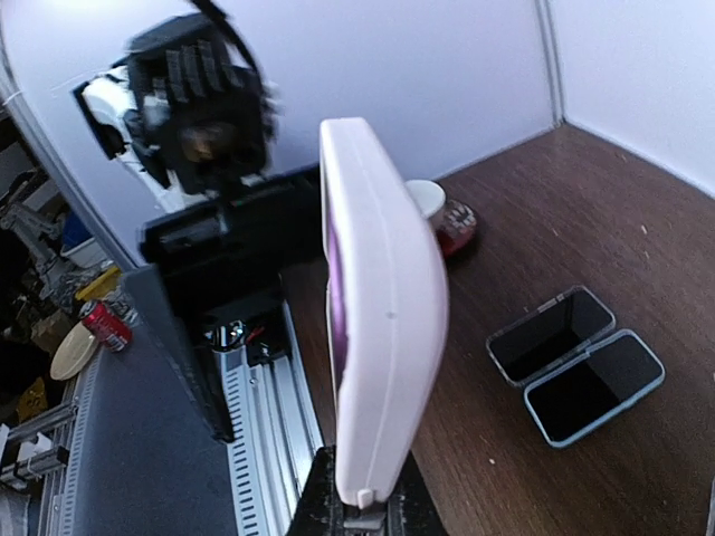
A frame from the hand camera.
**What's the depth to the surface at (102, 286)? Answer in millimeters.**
799 millimeters.

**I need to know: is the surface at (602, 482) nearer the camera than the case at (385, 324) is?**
No.

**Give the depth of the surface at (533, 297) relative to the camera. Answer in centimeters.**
44.8 centimeters.

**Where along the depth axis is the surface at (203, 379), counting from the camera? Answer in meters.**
0.135 meters.

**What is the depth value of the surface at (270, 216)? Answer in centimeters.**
16.4 centimeters.

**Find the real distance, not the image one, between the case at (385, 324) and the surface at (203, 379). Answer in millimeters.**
113 millimeters.

